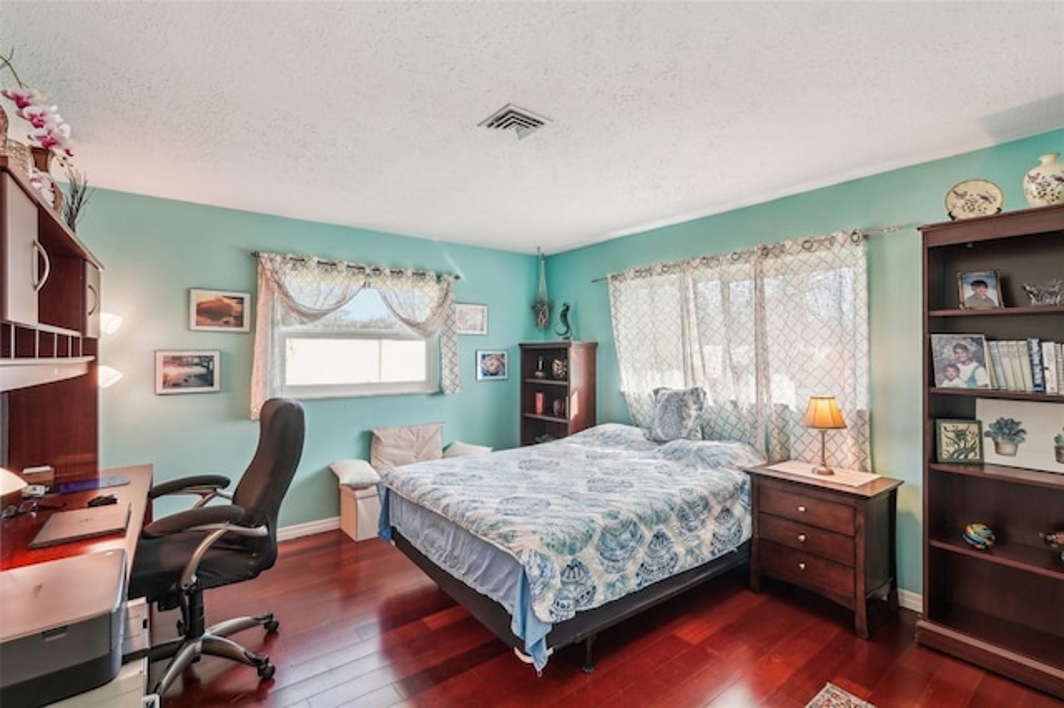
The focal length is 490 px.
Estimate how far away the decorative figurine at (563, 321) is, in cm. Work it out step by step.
Opposite edges: (564, 302), (564, 340)
Real span ≈ 38.6 cm
Apparent span = 340 - 302 = 38 px
Depth = focal length * real span / apparent span = 490 * 38.6 / 38 = 497.7 cm
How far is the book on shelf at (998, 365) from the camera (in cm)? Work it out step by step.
Opposite edges: (995, 340), (1001, 390)
Real span ≈ 23.6 cm
Apparent span = sqrt((1001 - 995)^2 + (390 - 340)^2) = 50 px
Depth = focal length * real span / apparent span = 490 * 23.6 / 50 = 231.3 cm
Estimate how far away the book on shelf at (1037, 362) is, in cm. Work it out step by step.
Opposite edges: (1033, 338), (1039, 392)
Real span ≈ 24.3 cm
Apparent span = sqrt((1039 - 1033)^2 + (392 - 338)^2) = 54 px
Depth = focal length * real span / apparent span = 490 * 24.3 / 54 = 220.5 cm
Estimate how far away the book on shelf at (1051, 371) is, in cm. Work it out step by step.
Opposite edges: (1052, 341), (1052, 394)
Real span ≈ 23.2 cm
Apparent span = 394 - 341 = 53 px
Depth = focal length * real span / apparent span = 490 * 23.2 / 53 = 214.5 cm
